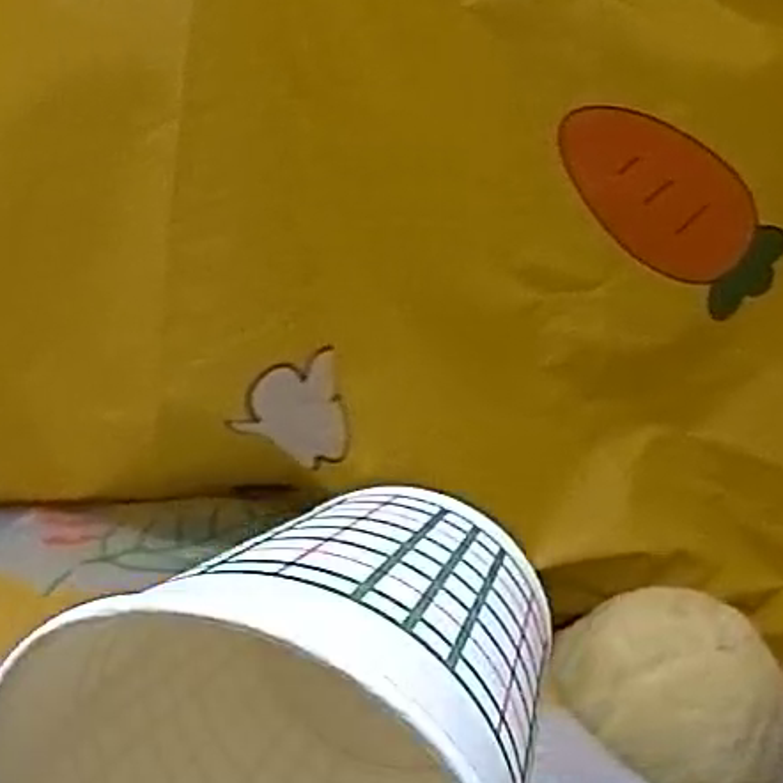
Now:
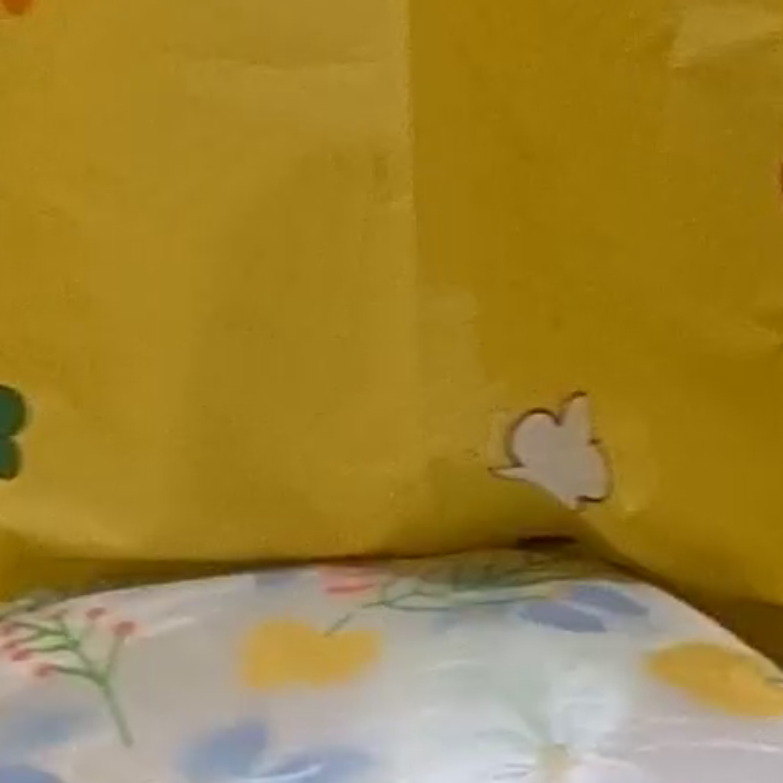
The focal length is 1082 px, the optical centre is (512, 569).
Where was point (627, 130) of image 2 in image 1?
[409, 66]
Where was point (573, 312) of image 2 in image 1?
[329, 259]
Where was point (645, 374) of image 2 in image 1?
[394, 327]
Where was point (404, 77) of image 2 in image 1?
out of view
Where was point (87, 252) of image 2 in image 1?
out of view
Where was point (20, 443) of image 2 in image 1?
out of view
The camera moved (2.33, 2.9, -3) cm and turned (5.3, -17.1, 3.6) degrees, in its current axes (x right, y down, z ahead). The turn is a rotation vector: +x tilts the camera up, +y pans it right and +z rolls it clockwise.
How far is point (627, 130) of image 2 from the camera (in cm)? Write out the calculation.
Match in image 1: (409, 66)
Lens distortion: too large to triangulate
Depth by eye ≈ 52.3 cm
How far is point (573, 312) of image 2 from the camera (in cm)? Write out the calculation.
Match in image 1: (329, 259)
Lens distortion: too large to triangulate
Depth by eye ≈ 49.5 cm
